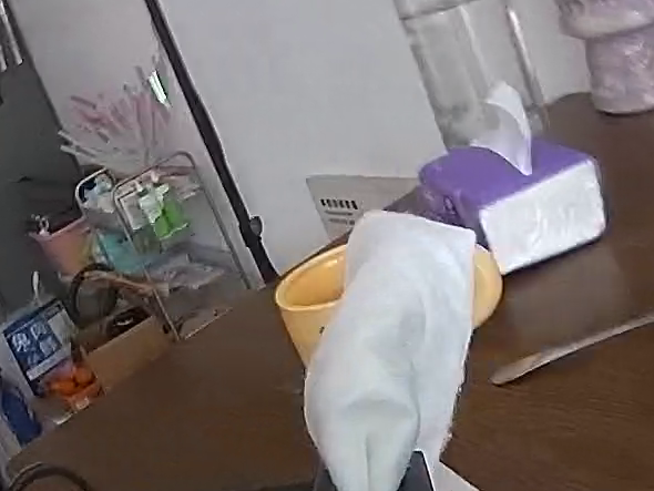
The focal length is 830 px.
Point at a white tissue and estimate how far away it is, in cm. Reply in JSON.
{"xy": [507, 136], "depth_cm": 60.1}
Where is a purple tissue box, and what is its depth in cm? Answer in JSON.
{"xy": [532, 217], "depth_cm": 58.7}
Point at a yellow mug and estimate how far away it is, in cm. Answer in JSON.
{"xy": [316, 277], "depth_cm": 54.8}
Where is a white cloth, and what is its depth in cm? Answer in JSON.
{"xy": [384, 372], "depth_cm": 12.8}
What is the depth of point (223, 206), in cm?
188.4
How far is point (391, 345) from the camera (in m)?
0.134
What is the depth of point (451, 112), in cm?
72.8
